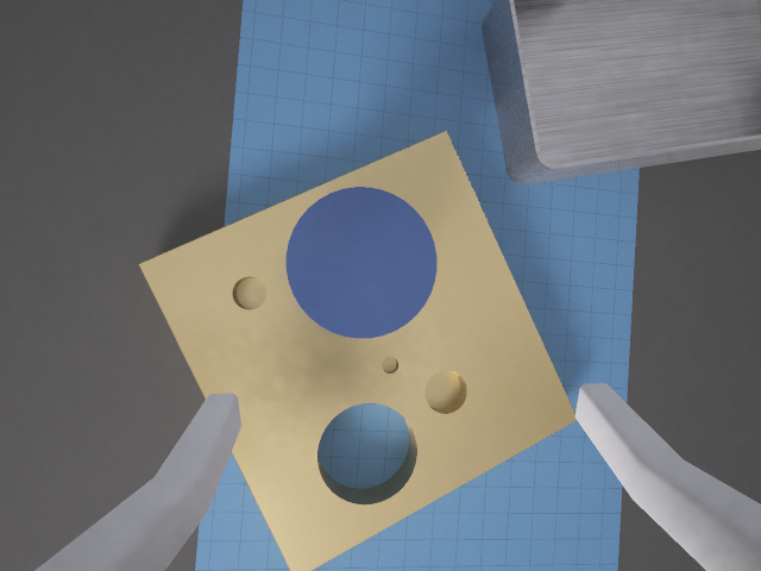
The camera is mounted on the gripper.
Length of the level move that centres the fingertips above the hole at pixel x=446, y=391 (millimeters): 44
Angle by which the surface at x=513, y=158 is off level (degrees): 90
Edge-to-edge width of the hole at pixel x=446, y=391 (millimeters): 21
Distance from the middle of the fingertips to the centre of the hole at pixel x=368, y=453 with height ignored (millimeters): 46
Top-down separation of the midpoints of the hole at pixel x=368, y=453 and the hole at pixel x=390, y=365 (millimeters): 43
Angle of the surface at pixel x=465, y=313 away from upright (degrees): 90
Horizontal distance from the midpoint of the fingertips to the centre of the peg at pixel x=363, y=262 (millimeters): 40
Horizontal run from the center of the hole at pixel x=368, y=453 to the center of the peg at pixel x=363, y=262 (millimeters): 86
